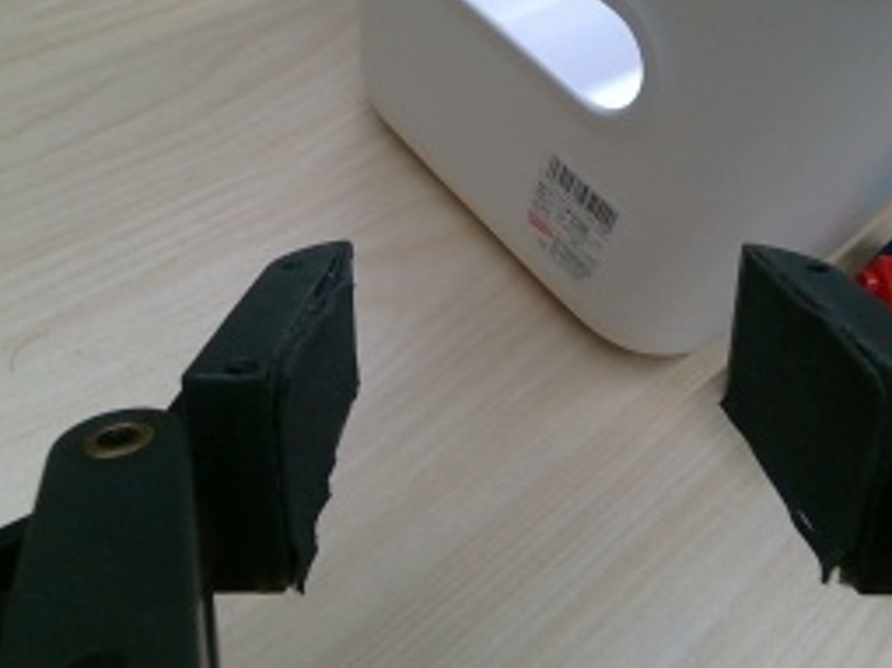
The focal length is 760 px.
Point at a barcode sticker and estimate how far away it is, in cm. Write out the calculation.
Location: (571, 215)
Edges: (535, 185), (599, 250)
Span in pixels = √((599 − 535)² + (250 − 185)²) = 91 px
Physical span ≈ 2.6 cm
Distance = focal length × physical span ÷ span in pixels = 760 × 2.6 ÷ 91 = 21.7 cm
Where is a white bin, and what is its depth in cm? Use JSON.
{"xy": [690, 33], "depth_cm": 14.8}
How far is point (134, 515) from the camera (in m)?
0.059
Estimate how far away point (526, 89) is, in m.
0.195
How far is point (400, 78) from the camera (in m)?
0.245
